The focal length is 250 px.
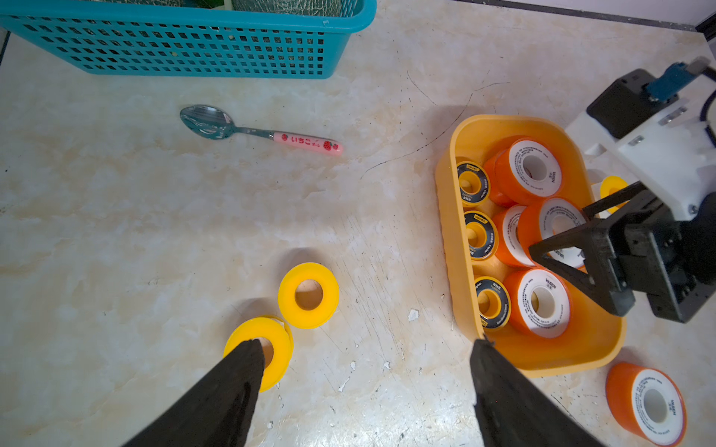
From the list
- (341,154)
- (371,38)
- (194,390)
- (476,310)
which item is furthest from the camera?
(371,38)

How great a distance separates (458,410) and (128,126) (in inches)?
17.65

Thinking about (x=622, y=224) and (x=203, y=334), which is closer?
(x=622, y=224)

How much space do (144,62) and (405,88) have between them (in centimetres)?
29.9

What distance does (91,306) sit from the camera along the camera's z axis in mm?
228

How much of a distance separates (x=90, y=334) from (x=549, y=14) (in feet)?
2.407

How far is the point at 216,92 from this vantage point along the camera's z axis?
0.296 meters

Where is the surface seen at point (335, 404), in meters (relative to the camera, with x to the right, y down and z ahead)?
(-0.024, 0.170, 0.239)

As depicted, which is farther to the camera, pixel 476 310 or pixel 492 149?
pixel 492 149

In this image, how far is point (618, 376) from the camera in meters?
0.282

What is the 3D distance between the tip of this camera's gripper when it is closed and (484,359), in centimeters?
4.4

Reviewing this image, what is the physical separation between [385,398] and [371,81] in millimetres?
347

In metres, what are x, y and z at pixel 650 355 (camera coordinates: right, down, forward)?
(0.350, 0.161, 0.301)

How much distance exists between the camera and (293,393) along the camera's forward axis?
236mm

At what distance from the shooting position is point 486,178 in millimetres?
306

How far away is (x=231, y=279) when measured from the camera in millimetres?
251

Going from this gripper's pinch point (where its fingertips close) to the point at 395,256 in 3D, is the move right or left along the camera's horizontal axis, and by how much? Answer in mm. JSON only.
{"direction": "right", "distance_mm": 40}

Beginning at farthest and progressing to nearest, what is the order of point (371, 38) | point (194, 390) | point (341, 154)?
point (371, 38) > point (341, 154) > point (194, 390)

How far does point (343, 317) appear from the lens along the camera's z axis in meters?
0.259

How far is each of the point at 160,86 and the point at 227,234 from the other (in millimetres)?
183

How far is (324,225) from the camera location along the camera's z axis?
0.915ft

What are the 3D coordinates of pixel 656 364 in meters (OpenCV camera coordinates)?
(0.356, 0.169, 0.300)

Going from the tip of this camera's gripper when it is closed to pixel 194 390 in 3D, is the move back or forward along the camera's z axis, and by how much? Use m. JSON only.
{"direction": "back", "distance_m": 0.026}

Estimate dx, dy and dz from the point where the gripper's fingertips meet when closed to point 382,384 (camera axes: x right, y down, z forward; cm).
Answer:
(2.2, 10.9, 15.4)

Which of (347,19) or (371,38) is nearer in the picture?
(347,19)

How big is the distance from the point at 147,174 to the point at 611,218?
41.3 cm

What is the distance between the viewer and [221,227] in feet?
0.857
